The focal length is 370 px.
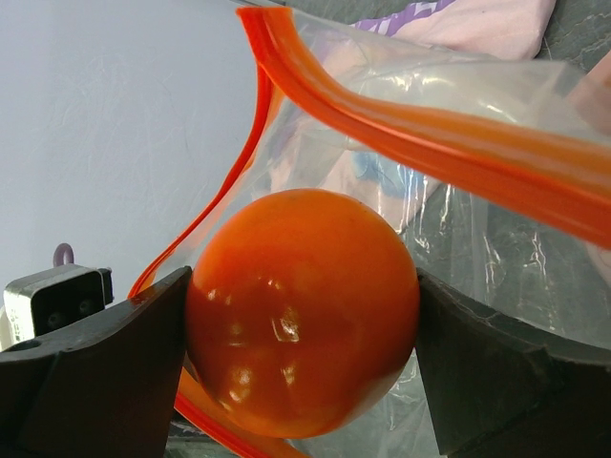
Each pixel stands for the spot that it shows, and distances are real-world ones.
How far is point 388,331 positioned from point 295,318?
2.7cm

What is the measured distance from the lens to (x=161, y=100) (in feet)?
2.308

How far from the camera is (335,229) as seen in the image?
11.0 cm

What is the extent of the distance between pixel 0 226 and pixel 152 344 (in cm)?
69.9

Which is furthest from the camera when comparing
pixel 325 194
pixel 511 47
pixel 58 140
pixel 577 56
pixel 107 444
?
pixel 58 140

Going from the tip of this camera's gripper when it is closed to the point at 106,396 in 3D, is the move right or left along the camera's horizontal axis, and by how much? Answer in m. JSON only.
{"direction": "left", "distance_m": 0.041}

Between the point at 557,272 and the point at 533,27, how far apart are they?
0.134 meters

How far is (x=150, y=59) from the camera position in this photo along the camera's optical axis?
692mm

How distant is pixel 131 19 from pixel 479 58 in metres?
0.680

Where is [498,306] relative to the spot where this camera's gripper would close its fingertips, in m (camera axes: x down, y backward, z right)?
(0.028, -0.069, 0.116)

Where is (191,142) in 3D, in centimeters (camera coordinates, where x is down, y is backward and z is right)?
(-17.2, -72.9, -22.3)

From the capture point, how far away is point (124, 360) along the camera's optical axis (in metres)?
0.088

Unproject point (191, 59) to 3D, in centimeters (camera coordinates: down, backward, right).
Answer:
(-33.1, -71.9, -22.1)

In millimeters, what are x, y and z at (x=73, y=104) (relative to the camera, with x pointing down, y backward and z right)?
(-221, -649, -409)

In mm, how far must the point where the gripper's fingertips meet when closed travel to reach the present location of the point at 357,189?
200

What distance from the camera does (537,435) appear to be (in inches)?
2.68

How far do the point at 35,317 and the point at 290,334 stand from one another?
0.549 feet

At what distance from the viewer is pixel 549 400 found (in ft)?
0.203

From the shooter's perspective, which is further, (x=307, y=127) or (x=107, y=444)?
(x=307, y=127)

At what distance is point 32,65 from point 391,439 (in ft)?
2.515

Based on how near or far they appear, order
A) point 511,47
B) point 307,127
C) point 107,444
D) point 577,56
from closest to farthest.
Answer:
point 107,444 < point 577,56 < point 511,47 < point 307,127

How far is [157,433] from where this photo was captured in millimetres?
107

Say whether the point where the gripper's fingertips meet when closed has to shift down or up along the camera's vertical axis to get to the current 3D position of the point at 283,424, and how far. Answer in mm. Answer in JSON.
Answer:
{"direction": "down", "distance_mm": 38}

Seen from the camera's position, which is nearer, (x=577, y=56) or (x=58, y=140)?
(x=577, y=56)

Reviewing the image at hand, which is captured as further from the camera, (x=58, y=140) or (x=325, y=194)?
(x=58, y=140)

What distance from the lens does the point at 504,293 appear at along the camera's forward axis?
215mm

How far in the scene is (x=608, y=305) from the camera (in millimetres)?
166
